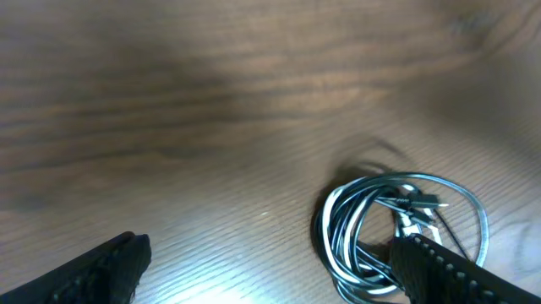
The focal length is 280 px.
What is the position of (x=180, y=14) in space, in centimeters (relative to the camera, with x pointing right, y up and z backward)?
(-6.5, 9.6, -19.1)

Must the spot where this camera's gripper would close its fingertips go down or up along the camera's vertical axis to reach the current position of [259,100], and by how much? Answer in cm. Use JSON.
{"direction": "up", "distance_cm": 7.2}

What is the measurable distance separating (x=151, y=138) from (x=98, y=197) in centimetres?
4.6

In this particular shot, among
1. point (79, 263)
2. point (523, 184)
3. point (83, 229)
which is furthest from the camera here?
point (523, 184)

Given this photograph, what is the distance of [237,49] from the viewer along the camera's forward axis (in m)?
0.203

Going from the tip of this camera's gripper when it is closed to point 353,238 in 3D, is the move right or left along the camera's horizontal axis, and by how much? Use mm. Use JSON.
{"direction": "right", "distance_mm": 60}

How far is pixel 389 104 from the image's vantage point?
24.9 cm

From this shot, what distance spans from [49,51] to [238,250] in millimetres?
168

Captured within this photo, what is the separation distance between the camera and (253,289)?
0.604 ft

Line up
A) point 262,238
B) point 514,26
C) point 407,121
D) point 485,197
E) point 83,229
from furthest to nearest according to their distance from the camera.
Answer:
point 514,26 > point 485,197 > point 407,121 > point 262,238 > point 83,229

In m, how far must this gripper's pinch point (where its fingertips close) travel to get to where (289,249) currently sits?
0.109

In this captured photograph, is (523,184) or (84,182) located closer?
(84,182)

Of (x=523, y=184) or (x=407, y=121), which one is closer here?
(x=407, y=121)

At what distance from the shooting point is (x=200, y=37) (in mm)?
194

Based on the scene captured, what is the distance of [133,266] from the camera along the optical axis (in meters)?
0.089

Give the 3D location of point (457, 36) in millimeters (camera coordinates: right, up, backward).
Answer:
(202, 126, -297)

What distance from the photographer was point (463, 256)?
256mm

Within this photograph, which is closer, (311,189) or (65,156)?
(65,156)

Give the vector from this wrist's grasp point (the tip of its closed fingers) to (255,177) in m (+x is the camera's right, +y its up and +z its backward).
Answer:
(-0.011, 0.016, -0.100)

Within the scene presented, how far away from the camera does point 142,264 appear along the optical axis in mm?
97

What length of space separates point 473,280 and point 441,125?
0.243m

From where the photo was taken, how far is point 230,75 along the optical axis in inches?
7.81

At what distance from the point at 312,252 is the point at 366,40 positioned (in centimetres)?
19.0

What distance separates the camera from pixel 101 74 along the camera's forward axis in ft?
0.554

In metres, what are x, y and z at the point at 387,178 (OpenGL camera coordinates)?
(0.091, -0.021, -0.216)

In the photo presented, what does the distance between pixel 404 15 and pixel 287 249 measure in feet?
0.820

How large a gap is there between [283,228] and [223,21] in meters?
0.158
